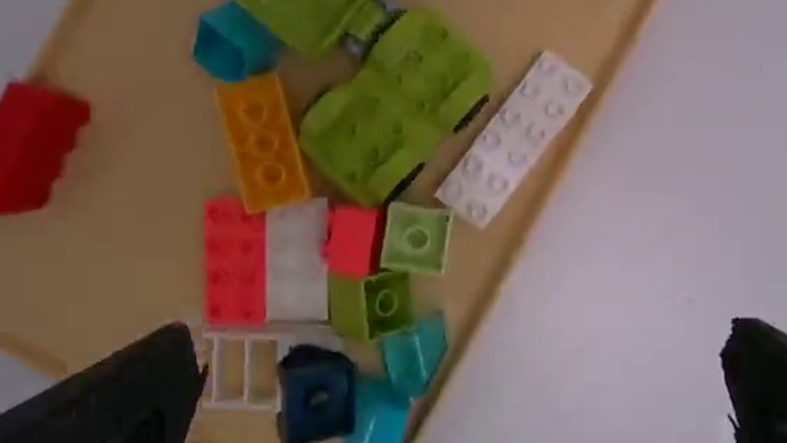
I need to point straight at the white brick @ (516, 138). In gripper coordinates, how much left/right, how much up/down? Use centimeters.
right: 2.8, then down: 4.5
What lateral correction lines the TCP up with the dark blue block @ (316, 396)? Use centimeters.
left: 6.5
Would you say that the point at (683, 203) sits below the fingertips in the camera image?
no
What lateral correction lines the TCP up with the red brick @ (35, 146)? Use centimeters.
left: 20.9
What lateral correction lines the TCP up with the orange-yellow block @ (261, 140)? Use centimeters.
left: 9.9
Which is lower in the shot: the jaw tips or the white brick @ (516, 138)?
the jaw tips
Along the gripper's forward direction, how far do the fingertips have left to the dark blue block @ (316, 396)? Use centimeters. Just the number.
10.1
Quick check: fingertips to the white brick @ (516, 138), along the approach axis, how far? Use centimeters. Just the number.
18.9
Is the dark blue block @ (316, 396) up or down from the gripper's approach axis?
down
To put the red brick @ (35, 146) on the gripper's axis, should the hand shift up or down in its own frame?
down
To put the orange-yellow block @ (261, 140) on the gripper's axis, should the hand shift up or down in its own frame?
down
